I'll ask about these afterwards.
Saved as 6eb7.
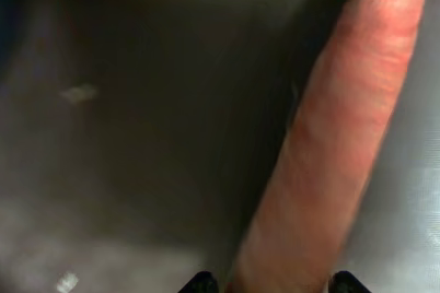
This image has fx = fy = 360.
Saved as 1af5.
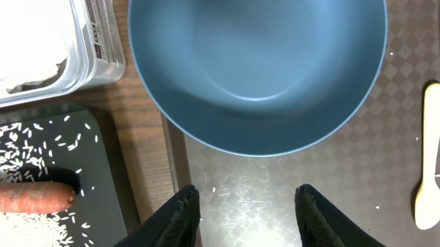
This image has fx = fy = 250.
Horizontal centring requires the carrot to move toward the right.
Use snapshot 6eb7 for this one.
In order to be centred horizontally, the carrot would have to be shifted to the left.
